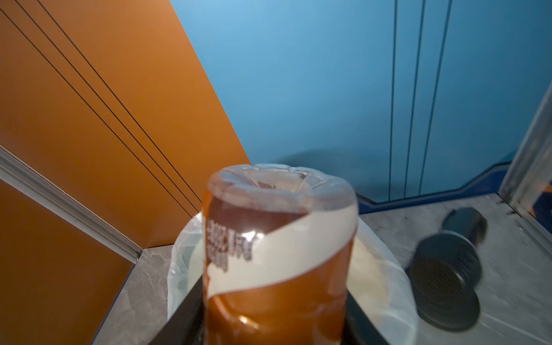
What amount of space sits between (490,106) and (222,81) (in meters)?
0.508

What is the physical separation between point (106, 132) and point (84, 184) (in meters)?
0.235

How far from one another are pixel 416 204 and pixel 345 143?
28.2 centimetres

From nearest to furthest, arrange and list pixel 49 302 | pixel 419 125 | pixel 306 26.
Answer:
pixel 306 26 → pixel 419 125 → pixel 49 302

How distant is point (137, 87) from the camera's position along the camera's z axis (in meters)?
0.385

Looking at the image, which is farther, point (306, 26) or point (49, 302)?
point (49, 302)

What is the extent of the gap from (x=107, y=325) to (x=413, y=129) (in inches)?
38.10

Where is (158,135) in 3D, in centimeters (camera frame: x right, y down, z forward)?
(-25.8, -7.0, 45.1)

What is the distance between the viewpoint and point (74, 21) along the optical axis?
12.73 inches

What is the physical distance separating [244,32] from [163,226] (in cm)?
64.0

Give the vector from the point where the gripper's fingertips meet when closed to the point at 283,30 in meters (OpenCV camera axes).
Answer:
(0.024, -0.258, 0.220)

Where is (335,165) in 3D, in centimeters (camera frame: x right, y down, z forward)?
(16.1, -0.5, 47.5)

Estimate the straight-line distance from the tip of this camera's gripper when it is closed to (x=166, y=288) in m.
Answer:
0.678

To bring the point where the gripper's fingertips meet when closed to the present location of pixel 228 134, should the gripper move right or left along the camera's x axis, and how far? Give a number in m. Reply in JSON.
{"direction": "left", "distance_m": 0.093}

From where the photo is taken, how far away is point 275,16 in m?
0.303

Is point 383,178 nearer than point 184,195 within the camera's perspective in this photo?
Yes

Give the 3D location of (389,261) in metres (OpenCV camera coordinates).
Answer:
(0.115, 0.084, 0.186)

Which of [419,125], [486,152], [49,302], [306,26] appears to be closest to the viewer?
[306,26]

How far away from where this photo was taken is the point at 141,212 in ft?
2.107

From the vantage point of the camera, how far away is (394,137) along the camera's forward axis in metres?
0.420

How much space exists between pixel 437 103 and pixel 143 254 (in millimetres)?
991

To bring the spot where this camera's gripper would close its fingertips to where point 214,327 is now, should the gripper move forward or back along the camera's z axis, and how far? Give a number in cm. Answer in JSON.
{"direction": "back", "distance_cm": 3.4}

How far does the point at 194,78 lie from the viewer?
1.206 feet

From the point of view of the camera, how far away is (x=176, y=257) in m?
0.279

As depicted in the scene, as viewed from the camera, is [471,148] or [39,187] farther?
[39,187]

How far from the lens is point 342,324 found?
0.200ft

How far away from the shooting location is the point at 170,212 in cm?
63.0
